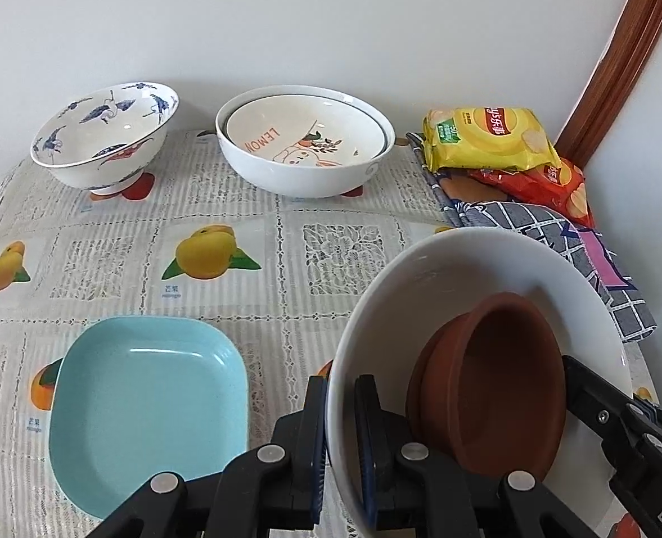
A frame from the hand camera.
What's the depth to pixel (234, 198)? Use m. 0.356 metres, roughly.
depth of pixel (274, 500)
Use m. I'd estimate 0.064 metres.
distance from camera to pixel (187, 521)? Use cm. Pixel (187, 521) sits about 5.7 centimetres away.
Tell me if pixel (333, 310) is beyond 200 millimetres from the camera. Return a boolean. true
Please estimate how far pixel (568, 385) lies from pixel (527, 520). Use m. Looks like 0.086 metres.
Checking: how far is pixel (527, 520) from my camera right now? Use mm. Roughly 47 millimetres from the viewpoint.
